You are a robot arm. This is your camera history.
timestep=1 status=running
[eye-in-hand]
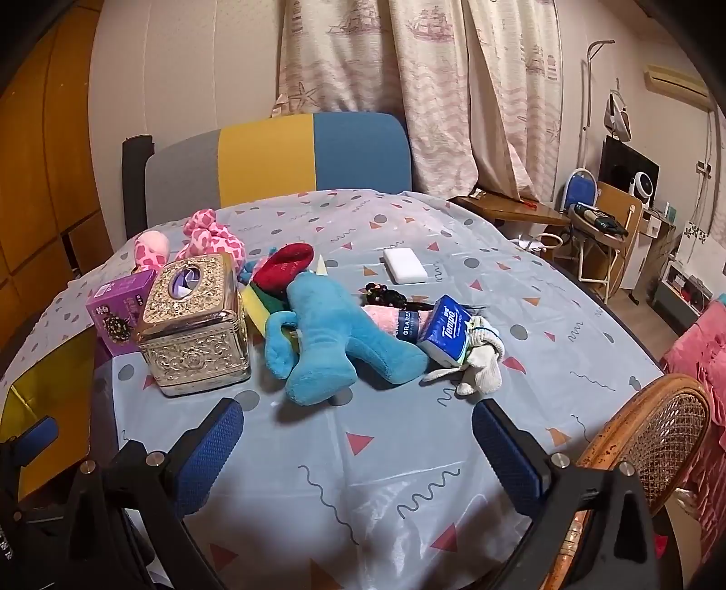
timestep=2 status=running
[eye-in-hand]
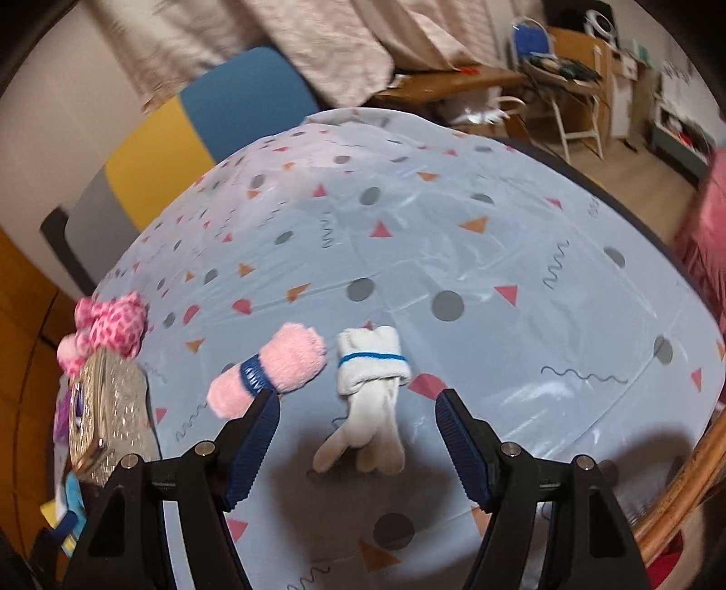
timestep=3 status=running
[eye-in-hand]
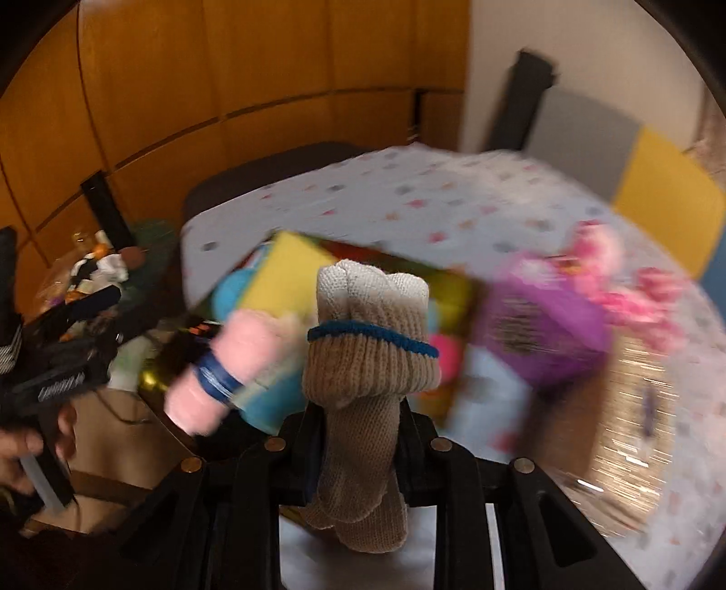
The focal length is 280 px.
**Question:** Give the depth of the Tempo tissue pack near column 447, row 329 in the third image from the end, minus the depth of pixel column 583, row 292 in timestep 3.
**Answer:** 0.10 metres

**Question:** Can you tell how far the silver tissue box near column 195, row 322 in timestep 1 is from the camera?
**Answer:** 0.24 metres

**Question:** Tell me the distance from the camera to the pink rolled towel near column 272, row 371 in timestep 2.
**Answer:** 0.24 metres

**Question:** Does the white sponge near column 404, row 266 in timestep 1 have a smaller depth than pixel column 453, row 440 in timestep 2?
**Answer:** Nope

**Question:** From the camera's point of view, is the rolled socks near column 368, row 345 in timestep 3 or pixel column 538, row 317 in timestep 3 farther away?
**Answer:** Pixel column 538, row 317 in timestep 3

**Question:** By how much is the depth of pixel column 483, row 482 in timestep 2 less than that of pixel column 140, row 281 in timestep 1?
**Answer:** 0.24 metres

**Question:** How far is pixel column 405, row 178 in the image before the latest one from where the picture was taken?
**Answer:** 0.37 metres

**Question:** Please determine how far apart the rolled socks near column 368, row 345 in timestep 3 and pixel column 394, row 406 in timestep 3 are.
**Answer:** 0.02 metres

